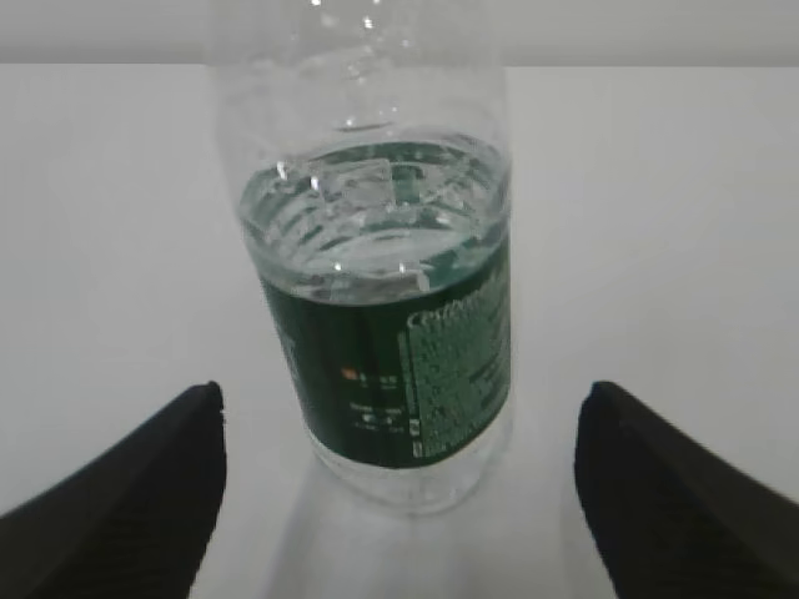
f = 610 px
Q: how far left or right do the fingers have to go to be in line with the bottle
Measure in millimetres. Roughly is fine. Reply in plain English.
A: With respect to the gripper tips, the lateral displacement of the bottle is 14 mm left.
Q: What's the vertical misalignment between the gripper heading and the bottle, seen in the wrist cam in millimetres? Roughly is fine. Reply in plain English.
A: To line the gripper up with the bottle in its own frame, it must move 7 mm up.
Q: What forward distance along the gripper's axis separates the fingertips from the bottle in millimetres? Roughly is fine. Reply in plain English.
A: Counting only the direction the gripper points, the bottle is ahead of the jaw tips by 241 mm.
